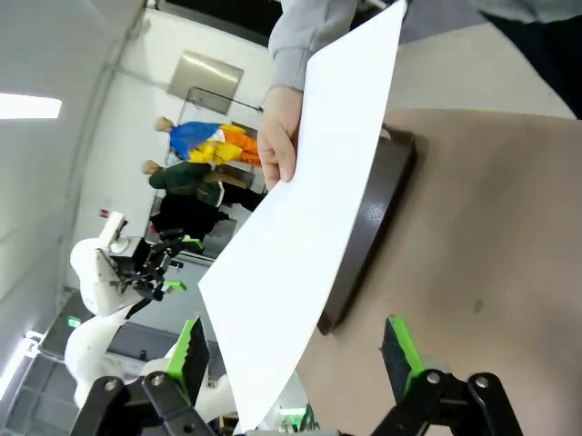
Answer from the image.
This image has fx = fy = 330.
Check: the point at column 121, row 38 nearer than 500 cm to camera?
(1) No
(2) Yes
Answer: (2)
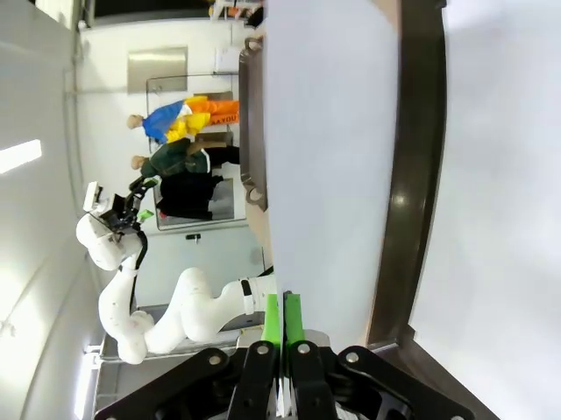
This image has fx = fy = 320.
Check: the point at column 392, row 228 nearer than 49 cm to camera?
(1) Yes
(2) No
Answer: (1)
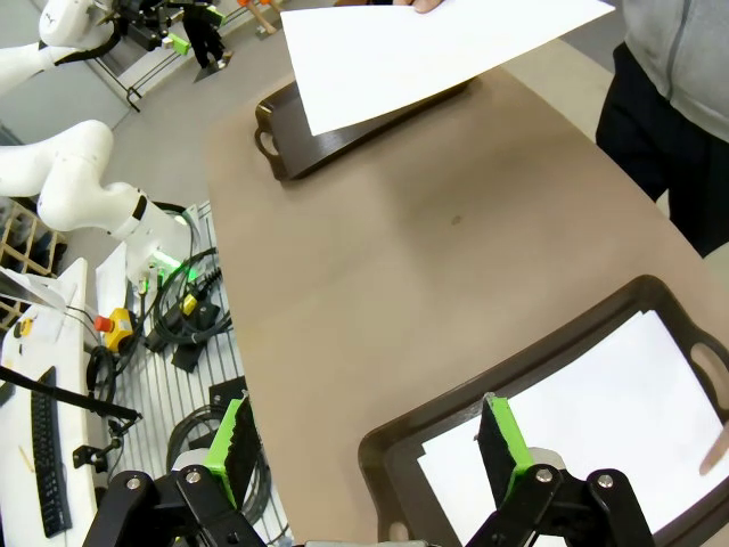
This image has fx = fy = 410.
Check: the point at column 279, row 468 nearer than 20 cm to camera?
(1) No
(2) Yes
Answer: (1)
